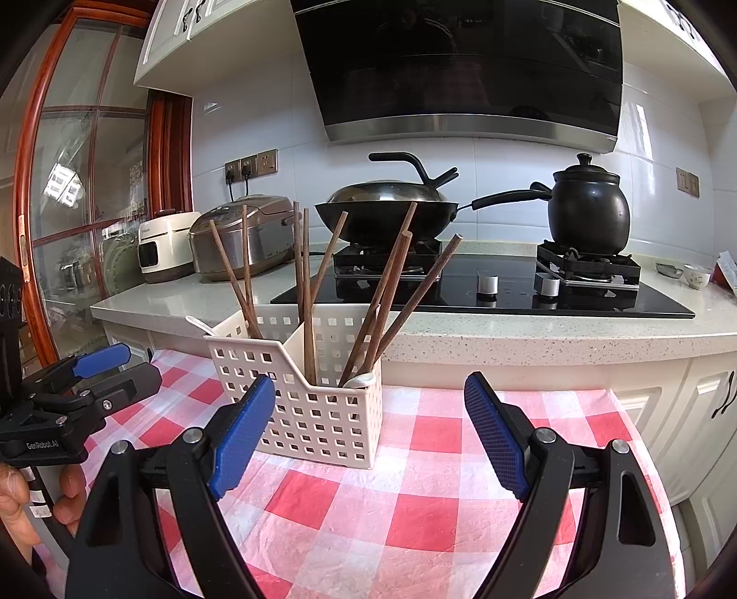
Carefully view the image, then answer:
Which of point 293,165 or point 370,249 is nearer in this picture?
point 370,249

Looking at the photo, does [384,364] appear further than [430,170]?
No

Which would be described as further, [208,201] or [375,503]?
[208,201]

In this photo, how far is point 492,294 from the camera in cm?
39.6

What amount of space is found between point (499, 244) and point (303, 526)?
0.850 m

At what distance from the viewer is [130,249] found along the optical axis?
0.975 meters

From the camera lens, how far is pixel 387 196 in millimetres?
485

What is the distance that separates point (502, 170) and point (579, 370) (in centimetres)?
67.6

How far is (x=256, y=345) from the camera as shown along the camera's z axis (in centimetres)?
21.4

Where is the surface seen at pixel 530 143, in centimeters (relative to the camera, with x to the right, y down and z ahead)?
(49.9, -50.2, 67.7)

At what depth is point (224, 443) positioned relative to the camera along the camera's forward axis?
6.7 centimetres

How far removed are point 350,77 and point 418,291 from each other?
735 millimetres

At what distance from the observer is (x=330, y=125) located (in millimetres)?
714

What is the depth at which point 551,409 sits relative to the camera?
29.3 cm

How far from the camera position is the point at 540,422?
27.7 centimetres

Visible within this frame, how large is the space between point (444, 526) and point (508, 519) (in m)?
0.058

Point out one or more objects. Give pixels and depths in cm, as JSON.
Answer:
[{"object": "white spoon", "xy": [362, 380], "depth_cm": 20.4}, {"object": "black gas hob", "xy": [507, 286], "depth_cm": 45.7}, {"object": "black clay pot", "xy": [590, 212], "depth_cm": 42.0}]

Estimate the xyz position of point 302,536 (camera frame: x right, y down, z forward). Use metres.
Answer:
(-0.057, 0.194, 0.175)
